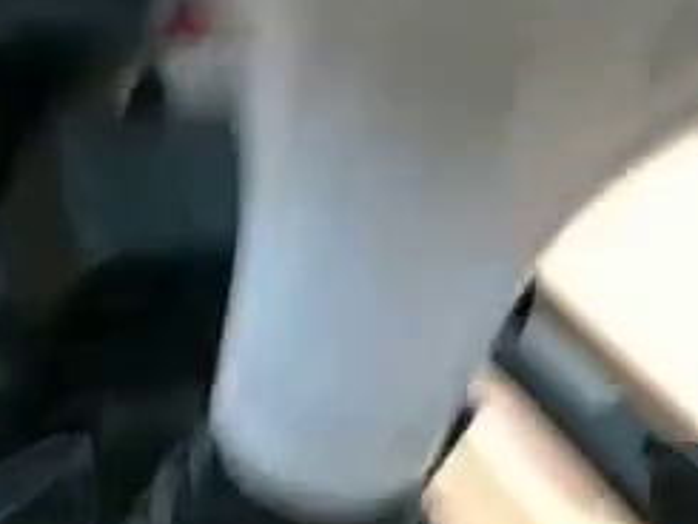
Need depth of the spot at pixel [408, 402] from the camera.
12.6 centimeters.
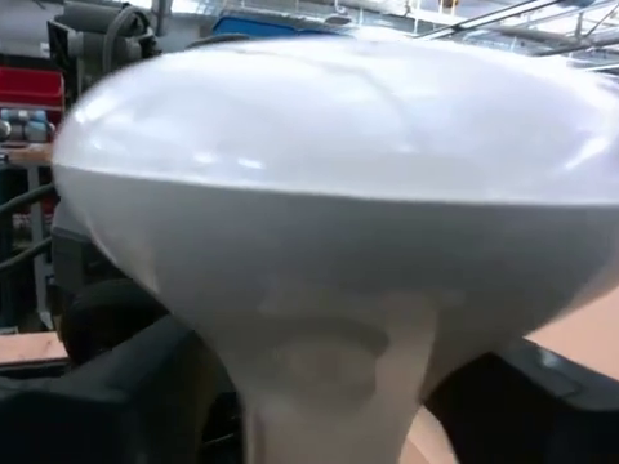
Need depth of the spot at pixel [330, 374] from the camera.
7.1 centimeters.
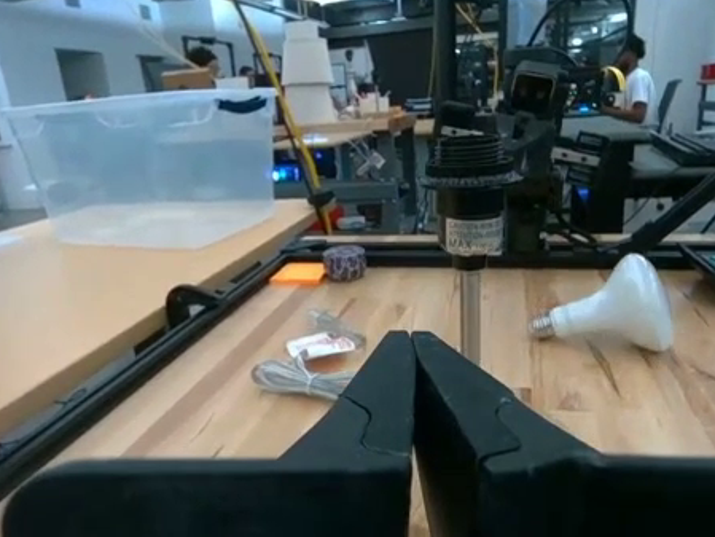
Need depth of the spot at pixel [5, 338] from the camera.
51.4 centimeters.
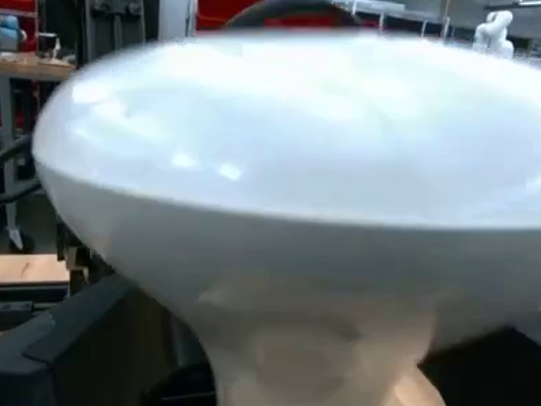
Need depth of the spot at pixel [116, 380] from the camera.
7.5 centimeters.
